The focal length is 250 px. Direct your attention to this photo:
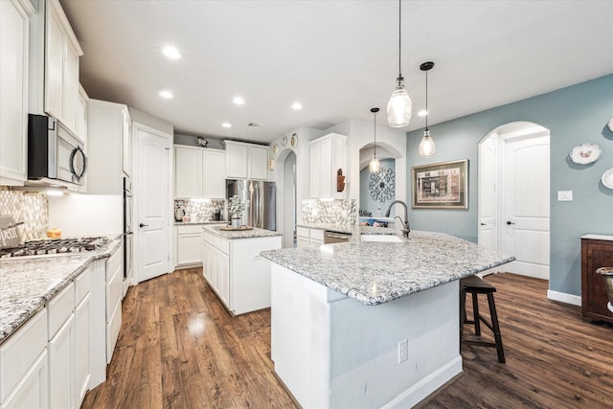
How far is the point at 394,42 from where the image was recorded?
7.16 ft

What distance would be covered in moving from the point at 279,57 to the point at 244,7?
66 centimetres

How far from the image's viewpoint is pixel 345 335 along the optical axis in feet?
4.08

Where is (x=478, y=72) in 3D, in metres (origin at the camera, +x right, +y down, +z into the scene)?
(1.83, -1.41, 2.69)

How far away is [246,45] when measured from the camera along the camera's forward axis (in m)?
2.25

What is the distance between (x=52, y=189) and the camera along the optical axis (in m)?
1.95

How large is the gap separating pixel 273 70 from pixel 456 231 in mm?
3724

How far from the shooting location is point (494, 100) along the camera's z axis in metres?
3.42

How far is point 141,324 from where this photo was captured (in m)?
2.59

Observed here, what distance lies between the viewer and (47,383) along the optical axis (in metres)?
1.04

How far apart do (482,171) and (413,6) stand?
3166 mm

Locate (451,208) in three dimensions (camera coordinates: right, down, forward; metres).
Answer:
(2.43, 0.06, 4.24)

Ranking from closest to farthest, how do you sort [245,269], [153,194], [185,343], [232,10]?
[232,10] → [185,343] → [245,269] → [153,194]

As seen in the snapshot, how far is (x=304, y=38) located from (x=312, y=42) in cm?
9

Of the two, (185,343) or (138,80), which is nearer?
(185,343)

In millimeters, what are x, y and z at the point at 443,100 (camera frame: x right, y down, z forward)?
(1853, -1407, 3406)

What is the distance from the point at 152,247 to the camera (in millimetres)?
4098

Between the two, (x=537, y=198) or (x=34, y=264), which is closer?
(x=34, y=264)

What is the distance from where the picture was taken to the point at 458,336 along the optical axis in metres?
1.80

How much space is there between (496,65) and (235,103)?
313 cm

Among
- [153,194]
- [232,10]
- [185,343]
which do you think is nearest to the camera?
[232,10]

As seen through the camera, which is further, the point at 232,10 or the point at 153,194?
the point at 153,194

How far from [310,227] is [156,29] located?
10.1 ft
